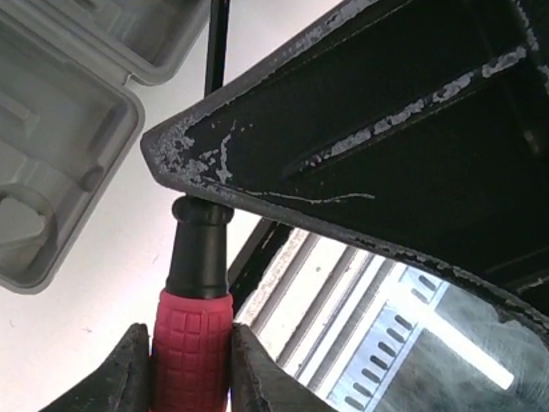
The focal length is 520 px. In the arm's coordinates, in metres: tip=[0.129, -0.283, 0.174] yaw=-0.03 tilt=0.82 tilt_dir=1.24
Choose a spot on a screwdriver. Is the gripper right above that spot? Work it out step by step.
Screwdriver: at (192, 366)
Going straight down, the gripper lands at: (190, 337)
Error right in the picture: about -0.005 m
Error up in the picture: about -0.002 m
Picture right, in the arm's axes = (cos(yaw), sin(yaw)) = (cos(-0.03), sin(-0.03)) = (1.000, -0.030)
Picture up, in the arm's axes = (-sin(yaw), cos(yaw)) = (0.030, 1.000)
Move = error right * picture right + error up * picture up = -0.005 * (1.000, -0.030) + (-0.002) * (0.030, 1.000) = (-0.005, -0.002) m
New position = tip + move = (0.129, -0.283) + (-0.005, -0.002) = (0.124, -0.285) m
Length of the move = sqrt((-0.005)^2 + (-0.002)^2) = 0.005 m
Lined up (within 0.02 m)? 0.005 < 0.02, so yes
